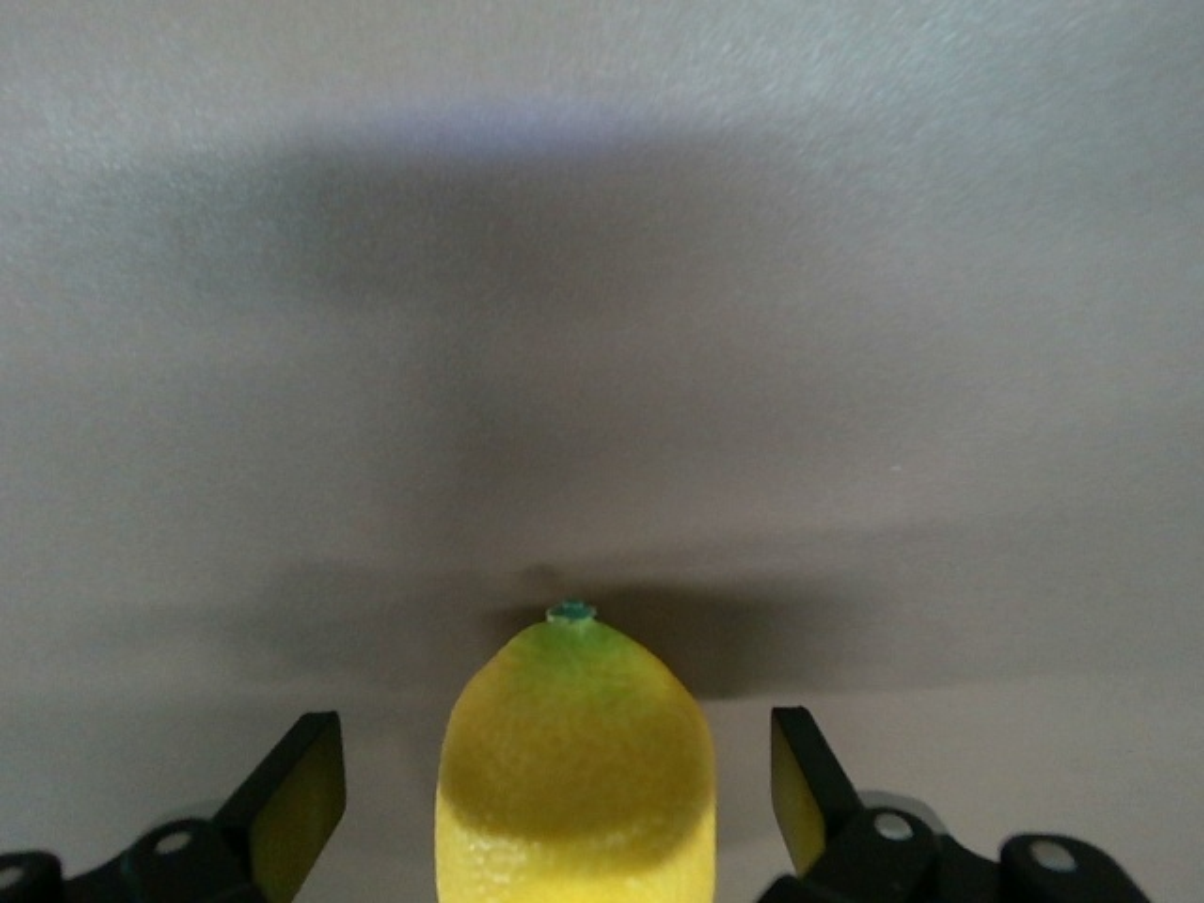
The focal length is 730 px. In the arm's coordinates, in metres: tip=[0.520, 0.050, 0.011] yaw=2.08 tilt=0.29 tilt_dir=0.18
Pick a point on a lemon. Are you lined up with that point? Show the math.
Lemon: pixel (574, 755)
Where the gripper would land: (558, 719)
Offset right in the image ~ 0.008 m
Offset up in the image ~ 0.018 m, ignoring height (the point only appears below the landing spot because of the viewpoint)
Image right, in the arm's axes = (cos(yaw), sin(yaw)) = (cos(2.08), sin(2.08)) = (-0.487, 0.873)
Image up, in the arm's axes = (-sin(yaw), cos(yaw)) = (-0.873, -0.487)
Move = offset right * image right + offset up * image up = 0.008 * (-0.487, 0.873) + 0.018 * (-0.873, -0.487) = (-0.020, -0.002) m
Target = tip + move = (0.520, 0.050) + (-0.020, -0.002) = (0.500, 0.048) m
Length of the move = sqrt((-0.020)**2 + (-0.002)**2) = 0.02010 m
Lined up (within 0.02 m)? 0.02010 >= 0.02, so no
